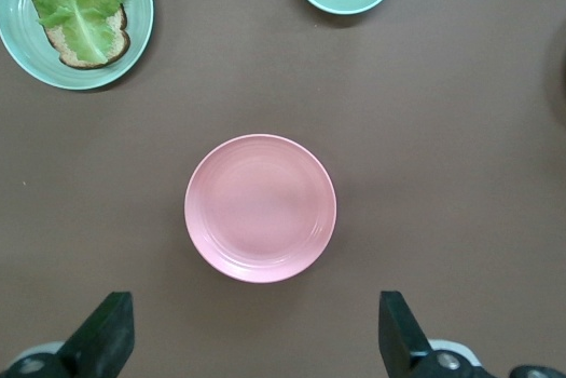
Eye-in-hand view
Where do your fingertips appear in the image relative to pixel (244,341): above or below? above
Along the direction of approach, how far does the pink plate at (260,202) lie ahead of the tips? 39.8 centimetres
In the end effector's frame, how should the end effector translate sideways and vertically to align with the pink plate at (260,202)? left 2.2 centimetres, then down 5.3 centimetres
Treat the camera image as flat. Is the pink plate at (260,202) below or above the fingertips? above
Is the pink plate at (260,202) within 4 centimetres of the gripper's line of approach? no
